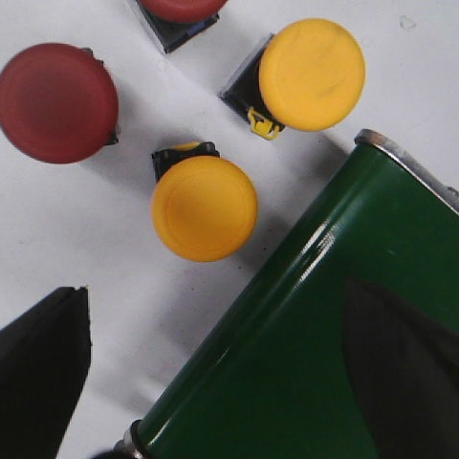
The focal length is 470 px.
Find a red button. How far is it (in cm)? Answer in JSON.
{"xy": [56, 105], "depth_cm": 15.2}
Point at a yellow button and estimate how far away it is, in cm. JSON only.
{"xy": [312, 66], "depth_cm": 16.5}
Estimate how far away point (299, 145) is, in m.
0.247
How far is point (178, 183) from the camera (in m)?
0.164
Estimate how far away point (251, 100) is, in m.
0.203
